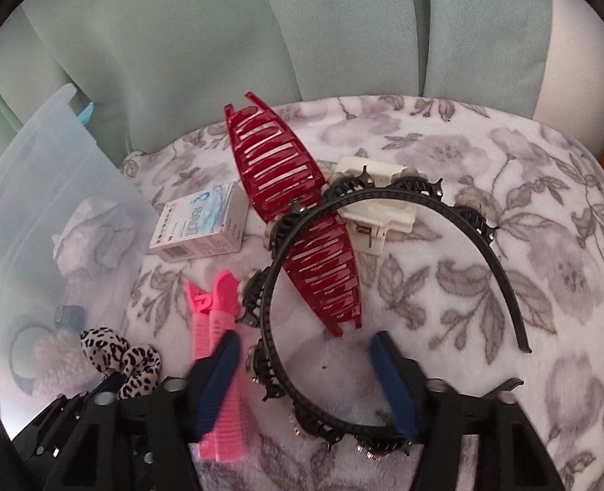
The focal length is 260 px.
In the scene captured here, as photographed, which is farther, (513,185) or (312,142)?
(312,142)

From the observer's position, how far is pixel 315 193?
4.67 inches

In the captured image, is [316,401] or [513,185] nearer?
[316,401]

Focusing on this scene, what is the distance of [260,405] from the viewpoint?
0.374 ft

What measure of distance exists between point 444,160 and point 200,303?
189mm

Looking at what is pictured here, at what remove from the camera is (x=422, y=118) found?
0.19 metres

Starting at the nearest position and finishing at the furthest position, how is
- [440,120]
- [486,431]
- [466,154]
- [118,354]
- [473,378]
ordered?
1. [486,431]
2. [473,378]
3. [118,354]
4. [466,154]
5. [440,120]

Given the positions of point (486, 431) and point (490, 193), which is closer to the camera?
point (486, 431)

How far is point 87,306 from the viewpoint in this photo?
158 millimetres

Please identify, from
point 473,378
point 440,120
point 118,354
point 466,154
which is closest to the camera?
point 473,378

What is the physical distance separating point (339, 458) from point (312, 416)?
0.03 metres

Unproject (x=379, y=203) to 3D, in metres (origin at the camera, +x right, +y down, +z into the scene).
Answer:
(0.038, -0.021, 0.123)

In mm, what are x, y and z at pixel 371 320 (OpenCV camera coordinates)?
(35, 37, 122)

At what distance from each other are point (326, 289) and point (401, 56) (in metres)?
0.19

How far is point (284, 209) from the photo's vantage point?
0.12m

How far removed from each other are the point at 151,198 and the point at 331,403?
0.903 feet

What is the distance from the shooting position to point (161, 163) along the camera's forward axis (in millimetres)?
292

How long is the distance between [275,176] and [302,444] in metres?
0.13

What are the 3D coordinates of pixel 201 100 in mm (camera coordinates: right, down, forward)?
(-110, -162, 235)

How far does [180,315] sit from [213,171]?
14.2 cm

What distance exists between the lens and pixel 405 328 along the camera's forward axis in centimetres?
11.4

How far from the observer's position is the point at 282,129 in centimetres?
11.2

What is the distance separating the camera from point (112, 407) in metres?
0.05
